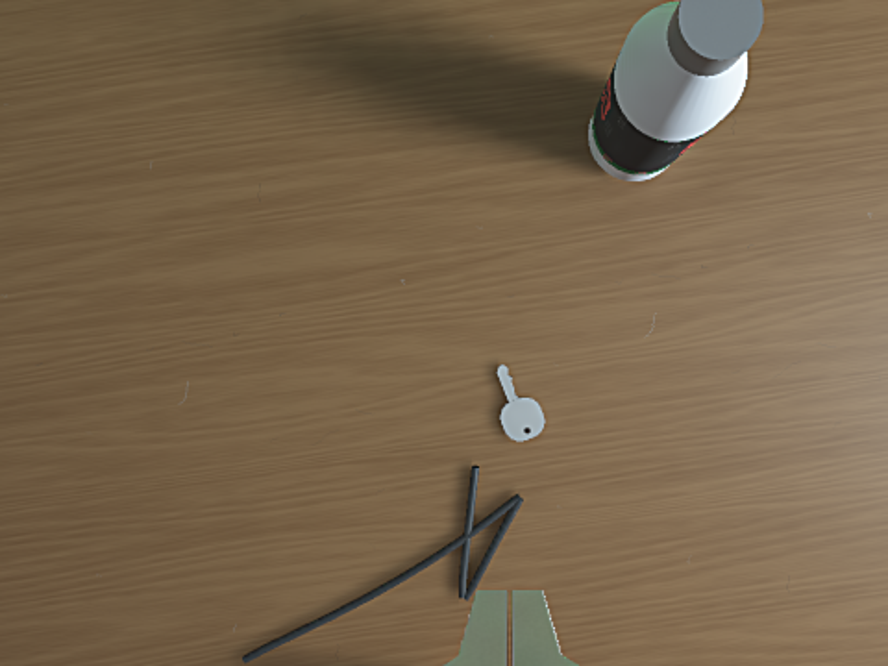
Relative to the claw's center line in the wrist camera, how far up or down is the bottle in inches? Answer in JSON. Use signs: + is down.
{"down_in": -6.1}
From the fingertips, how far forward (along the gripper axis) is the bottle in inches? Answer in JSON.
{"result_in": 4.1}
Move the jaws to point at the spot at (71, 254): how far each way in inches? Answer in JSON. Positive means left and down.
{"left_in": 10.2, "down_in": -3.7}
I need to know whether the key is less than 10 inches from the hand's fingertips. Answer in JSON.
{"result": true}
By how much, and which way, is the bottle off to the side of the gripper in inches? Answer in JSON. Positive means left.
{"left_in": -2.5}
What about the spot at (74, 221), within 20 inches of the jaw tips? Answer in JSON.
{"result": true}
